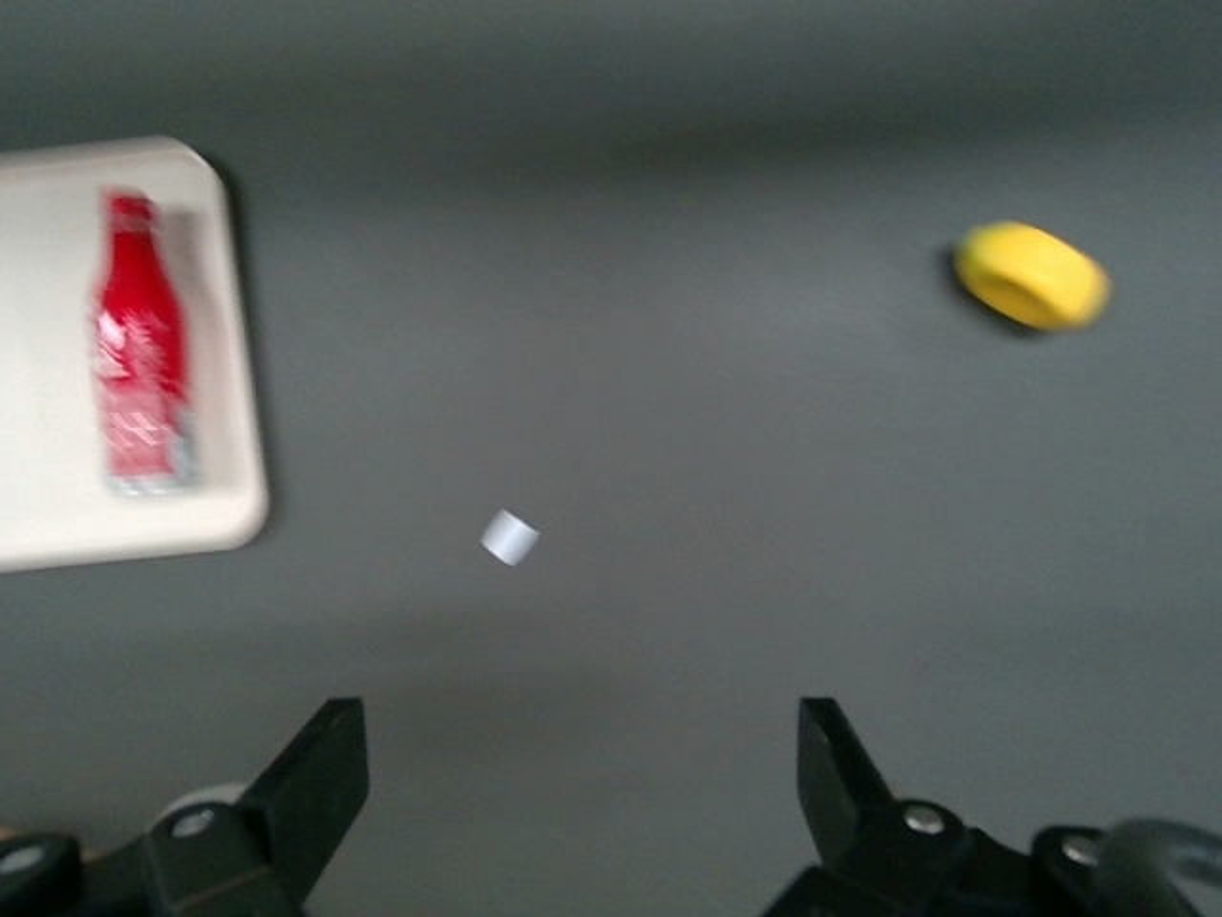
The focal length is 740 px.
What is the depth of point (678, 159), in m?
0.494
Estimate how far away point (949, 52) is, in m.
0.487
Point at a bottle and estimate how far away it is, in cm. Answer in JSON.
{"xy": [138, 310], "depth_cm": 47.9}
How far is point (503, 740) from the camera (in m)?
0.520
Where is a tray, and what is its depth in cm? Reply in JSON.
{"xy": [62, 516], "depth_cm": 51.5}
